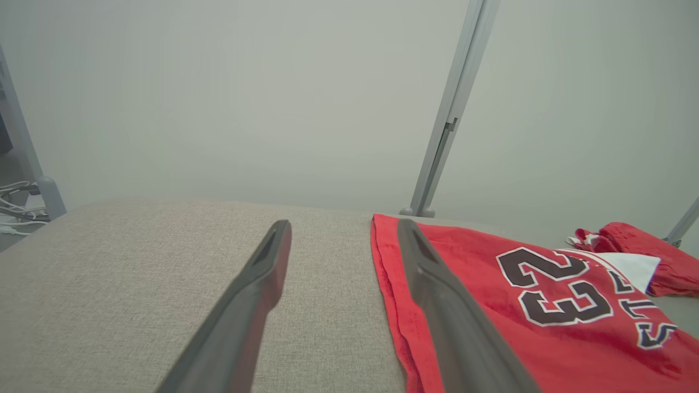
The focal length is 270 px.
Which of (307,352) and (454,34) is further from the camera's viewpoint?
(454,34)

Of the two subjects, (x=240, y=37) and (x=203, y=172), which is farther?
(x=203, y=172)

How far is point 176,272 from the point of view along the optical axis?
26.8 cm

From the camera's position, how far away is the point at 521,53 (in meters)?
0.620

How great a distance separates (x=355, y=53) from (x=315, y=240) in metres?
0.456

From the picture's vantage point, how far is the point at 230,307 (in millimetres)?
67

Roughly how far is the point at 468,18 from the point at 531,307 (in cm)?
61.5

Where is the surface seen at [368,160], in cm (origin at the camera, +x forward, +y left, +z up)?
(70.8, -5.2, 12.9)

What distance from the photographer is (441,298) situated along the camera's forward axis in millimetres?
72

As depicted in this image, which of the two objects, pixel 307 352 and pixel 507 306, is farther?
pixel 507 306

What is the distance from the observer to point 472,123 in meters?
0.695

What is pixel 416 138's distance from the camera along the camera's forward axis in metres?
0.693

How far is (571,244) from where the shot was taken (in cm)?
45.2

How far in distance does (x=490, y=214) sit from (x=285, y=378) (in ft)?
2.691

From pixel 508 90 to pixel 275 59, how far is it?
566 millimetres

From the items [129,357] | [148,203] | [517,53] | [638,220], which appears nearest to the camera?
[129,357]

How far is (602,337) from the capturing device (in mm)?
231

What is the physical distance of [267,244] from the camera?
0.297 feet

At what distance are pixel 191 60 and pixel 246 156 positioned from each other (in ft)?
0.755

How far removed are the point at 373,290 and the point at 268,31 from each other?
22.10 inches

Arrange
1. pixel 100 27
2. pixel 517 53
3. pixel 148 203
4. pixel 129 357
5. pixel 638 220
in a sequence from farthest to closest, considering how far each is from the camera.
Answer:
1. pixel 638 220
2. pixel 517 53
3. pixel 100 27
4. pixel 148 203
5. pixel 129 357

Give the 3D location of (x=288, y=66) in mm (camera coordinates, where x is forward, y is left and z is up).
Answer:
(583, 134, 315)

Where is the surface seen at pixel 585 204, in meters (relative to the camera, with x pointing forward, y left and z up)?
(0.851, -0.771, 0.016)
